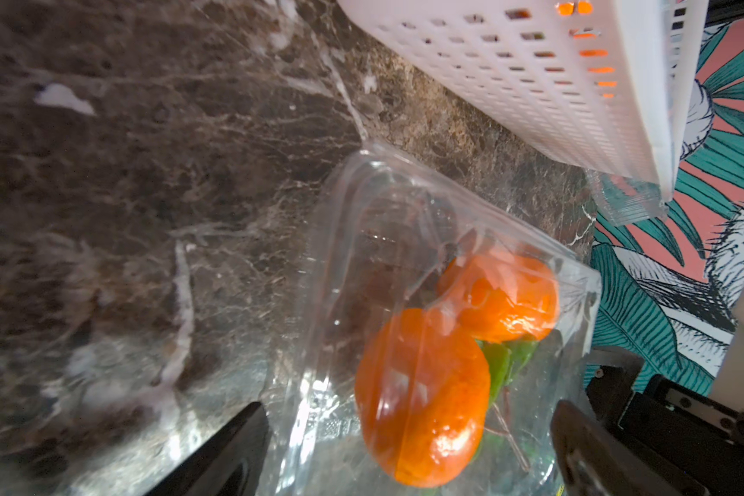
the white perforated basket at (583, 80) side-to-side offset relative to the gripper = Right 6 cm
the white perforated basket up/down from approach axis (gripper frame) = Up 9 cm
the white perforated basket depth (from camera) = 11 cm
